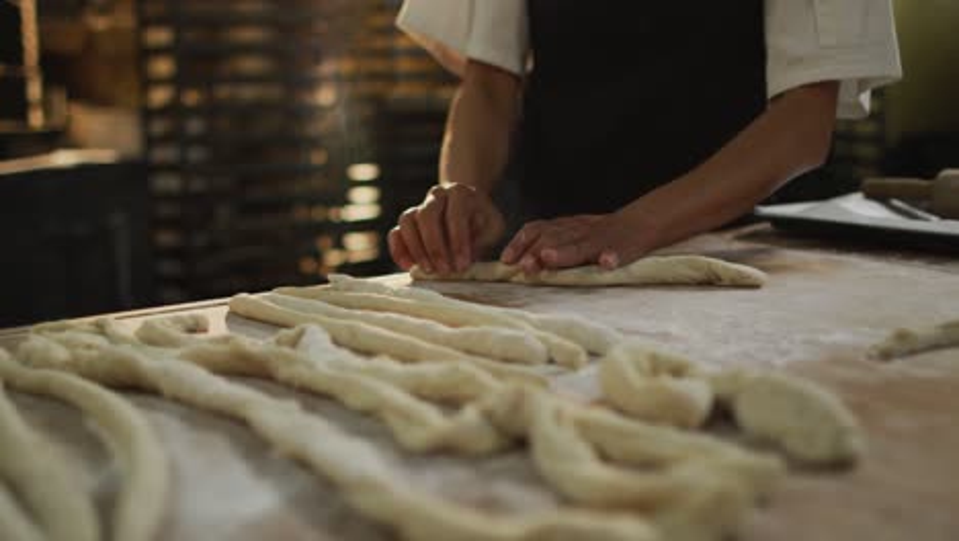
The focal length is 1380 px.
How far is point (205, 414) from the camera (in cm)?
112.0
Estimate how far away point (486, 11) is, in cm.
191.3
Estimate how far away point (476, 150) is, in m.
1.925
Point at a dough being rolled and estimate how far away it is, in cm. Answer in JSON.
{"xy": [619, 277], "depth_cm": 149.8}
